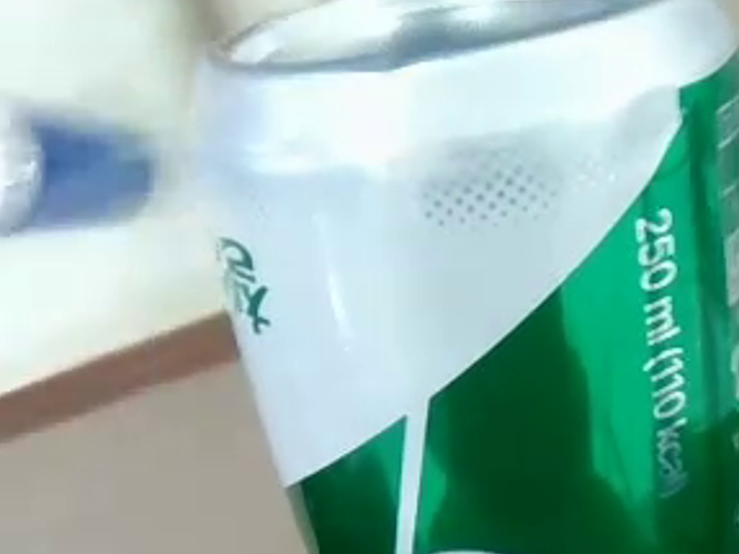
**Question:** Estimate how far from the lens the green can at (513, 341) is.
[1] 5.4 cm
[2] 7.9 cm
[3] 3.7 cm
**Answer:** 2

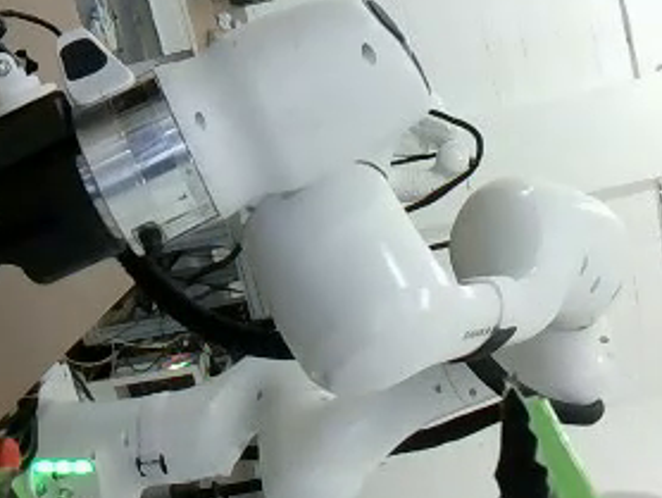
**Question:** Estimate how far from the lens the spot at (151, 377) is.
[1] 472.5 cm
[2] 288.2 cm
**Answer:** 2

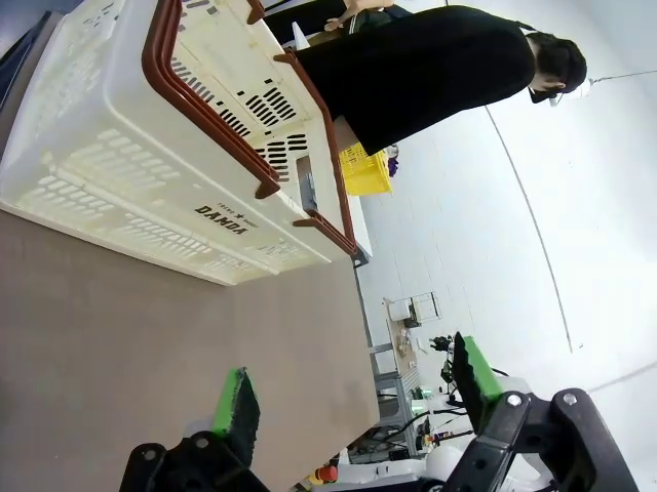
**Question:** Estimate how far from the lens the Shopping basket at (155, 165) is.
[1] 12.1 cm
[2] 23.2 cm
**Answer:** 2

